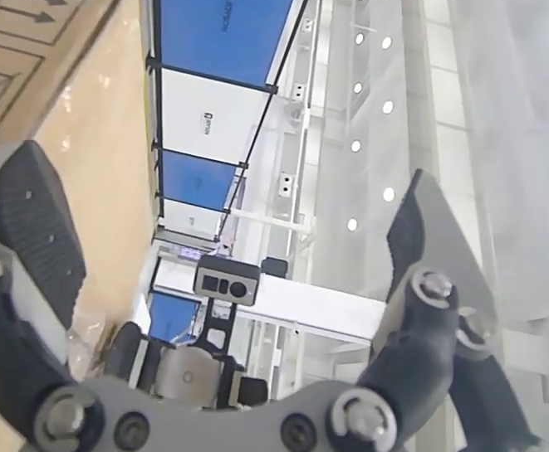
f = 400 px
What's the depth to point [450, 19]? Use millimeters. Roughly 5707mm
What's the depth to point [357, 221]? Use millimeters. Roughly 6986mm
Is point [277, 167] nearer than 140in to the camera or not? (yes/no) No
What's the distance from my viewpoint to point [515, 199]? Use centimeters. Roughly 516.1cm
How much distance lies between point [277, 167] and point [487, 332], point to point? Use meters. Roughly 6.976m
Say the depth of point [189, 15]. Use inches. Roughly 103.0in
